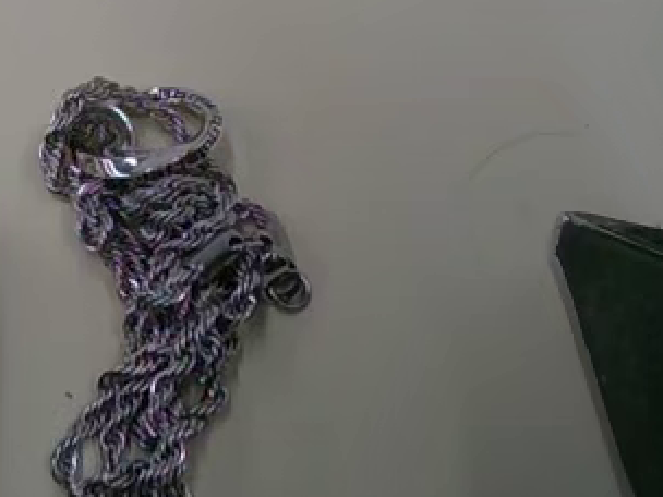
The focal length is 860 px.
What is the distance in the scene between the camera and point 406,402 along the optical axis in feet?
0.329

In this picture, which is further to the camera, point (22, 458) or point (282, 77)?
point (282, 77)

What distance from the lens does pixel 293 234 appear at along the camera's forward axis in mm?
109

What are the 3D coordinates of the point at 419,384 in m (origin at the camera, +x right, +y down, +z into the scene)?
(0.009, 0.015, 0.101)

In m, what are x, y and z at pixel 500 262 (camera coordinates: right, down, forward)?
(0.020, 0.002, 0.110)

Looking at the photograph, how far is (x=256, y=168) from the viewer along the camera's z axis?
113 millimetres

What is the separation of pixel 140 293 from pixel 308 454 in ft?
0.083

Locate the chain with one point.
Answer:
[145,314]

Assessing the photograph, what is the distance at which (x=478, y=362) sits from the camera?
104 millimetres

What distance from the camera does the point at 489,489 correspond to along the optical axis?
0.316 feet

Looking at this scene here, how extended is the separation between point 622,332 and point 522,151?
0.034 m

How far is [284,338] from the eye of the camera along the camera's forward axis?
0.102m

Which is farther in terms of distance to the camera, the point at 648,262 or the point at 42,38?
the point at 42,38

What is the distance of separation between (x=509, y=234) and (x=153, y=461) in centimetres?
5.2

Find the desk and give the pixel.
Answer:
[581,29]

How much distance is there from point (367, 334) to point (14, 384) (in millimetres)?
41

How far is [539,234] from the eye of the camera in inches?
4.45

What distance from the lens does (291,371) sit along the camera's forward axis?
0.100m
